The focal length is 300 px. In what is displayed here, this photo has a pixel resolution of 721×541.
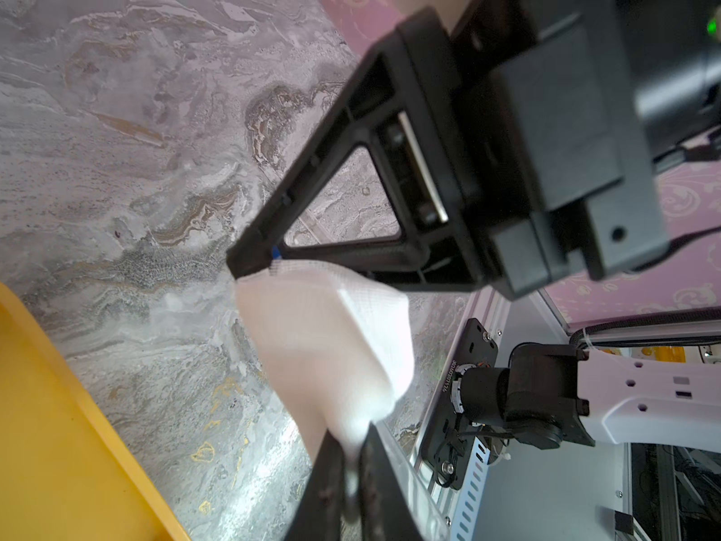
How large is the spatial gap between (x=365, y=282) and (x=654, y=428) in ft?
0.973

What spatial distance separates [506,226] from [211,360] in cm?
24.6

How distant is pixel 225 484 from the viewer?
9.13 inches

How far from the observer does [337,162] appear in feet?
0.278

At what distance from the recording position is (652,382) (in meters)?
0.255

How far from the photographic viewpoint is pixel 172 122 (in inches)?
10.41

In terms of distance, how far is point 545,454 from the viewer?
499mm

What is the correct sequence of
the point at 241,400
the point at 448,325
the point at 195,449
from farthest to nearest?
the point at 448,325, the point at 241,400, the point at 195,449

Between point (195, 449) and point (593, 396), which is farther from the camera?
point (593, 396)

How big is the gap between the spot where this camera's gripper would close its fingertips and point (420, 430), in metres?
0.299

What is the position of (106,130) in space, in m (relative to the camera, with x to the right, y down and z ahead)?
(-0.202, -0.104, 0.232)

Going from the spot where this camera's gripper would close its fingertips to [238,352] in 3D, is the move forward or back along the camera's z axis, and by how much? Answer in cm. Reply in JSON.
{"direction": "forward", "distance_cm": 16.1}

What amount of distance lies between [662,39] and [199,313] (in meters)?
0.279

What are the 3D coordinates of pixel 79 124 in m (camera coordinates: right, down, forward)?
(-0.215, -0.104, 0.223)

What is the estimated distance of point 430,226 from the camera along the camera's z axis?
84 millimetres

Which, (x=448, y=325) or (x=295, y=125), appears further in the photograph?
(x=448, y=325)

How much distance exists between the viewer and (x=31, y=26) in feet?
0.712

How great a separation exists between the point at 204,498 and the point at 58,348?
140 mm

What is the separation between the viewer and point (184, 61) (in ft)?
0.926

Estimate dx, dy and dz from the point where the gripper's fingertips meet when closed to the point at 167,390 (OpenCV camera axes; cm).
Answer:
(-14.1, 3.4, 12.6)

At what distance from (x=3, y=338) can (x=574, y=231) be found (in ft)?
0.931

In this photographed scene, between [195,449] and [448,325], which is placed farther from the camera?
[448,325]

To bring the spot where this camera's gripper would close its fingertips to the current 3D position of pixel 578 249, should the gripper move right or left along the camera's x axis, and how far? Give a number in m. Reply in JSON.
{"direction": "right", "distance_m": 0.050}

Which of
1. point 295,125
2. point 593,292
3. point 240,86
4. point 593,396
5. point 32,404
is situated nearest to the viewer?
point 32,404

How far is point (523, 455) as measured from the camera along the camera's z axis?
46.3 centimetres

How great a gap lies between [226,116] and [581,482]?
75.8 cm

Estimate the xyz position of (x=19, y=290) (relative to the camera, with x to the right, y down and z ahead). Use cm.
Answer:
(-21.8, 1.2, 18.7)
